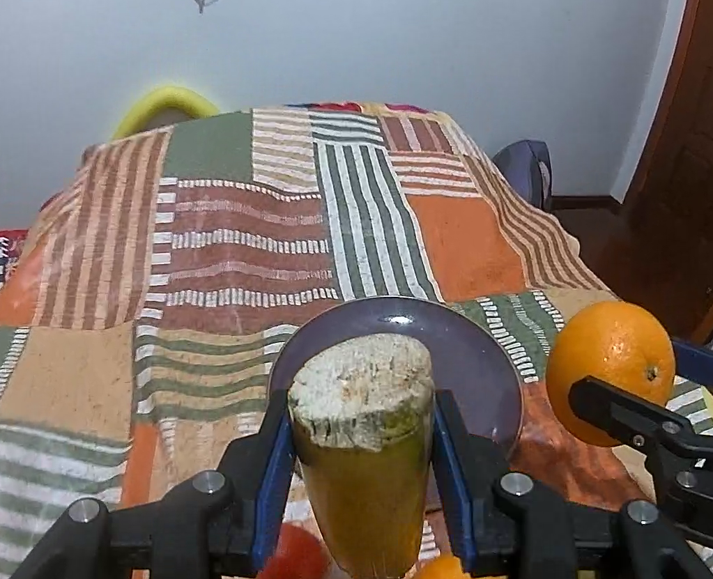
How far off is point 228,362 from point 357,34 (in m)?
1.152

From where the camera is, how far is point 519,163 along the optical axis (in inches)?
54.89

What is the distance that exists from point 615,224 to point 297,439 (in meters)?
2.297

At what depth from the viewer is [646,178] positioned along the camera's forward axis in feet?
5.786

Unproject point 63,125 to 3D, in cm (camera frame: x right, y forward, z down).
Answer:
(-86.6, 98.2, -48.3)

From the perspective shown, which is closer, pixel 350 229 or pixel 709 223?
pixel 350 229

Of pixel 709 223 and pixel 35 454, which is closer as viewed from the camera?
pixel 35 454

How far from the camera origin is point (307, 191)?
0.510m

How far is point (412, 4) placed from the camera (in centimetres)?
111.4

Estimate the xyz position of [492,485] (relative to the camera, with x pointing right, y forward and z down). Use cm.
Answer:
(2.7, 7.6, 3.9)

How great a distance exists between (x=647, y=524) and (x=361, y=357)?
0.247 feet

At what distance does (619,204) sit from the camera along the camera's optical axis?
198.0cm

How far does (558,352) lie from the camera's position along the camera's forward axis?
170mm

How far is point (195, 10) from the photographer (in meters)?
0.934

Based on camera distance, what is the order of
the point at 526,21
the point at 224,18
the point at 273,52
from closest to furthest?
the point at 224,18, the point at 273,52, the point at 526,21

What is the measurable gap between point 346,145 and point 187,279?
11.80 inches

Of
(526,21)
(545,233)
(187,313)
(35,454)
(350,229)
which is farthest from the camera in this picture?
(526,21)

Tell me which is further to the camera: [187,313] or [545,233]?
[545,233]

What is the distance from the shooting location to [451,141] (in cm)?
64.5

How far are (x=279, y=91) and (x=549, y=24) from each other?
41.01 inches

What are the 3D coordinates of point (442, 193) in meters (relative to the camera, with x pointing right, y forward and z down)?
(0.114, 0.550, -0.127)

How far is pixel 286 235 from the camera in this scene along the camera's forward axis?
0.465 m

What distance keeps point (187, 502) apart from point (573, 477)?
29.2 centimetres
